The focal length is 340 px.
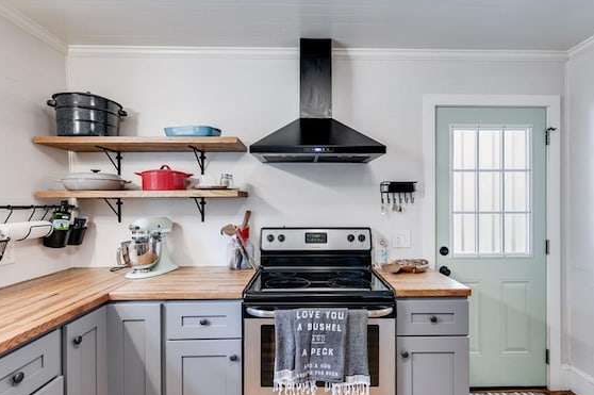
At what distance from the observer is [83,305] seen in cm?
148

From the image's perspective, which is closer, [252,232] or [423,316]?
[423,316]

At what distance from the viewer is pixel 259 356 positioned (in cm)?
165

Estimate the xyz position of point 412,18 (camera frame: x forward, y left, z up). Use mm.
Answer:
(1923, -656, 1015)

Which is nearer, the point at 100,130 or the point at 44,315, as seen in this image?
the point at 44,315

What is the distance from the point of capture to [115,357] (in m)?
1.66

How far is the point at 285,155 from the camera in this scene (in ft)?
6.49

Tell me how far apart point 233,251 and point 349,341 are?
0.98 metres

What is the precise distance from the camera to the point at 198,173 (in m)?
2.35

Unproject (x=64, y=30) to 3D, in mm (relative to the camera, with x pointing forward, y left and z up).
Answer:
(2117, 1426, 1025)

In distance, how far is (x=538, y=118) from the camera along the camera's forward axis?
234cm

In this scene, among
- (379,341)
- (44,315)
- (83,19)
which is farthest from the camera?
(83,19)

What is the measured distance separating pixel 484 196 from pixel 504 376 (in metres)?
1.25

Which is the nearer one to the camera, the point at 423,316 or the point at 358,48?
the point at 423,316

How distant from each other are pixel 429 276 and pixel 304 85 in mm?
1416

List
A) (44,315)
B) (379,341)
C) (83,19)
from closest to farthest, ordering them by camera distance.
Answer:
(44,315) < (379,341) < (83,19)

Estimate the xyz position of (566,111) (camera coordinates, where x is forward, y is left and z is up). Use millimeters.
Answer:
(2336, -1884, 602)

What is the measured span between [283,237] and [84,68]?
1.77m

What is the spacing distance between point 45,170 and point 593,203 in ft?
11.4

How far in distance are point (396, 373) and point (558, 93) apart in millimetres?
2191

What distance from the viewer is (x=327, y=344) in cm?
157

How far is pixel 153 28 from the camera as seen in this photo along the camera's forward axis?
2.08m

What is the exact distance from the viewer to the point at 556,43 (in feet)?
7.26
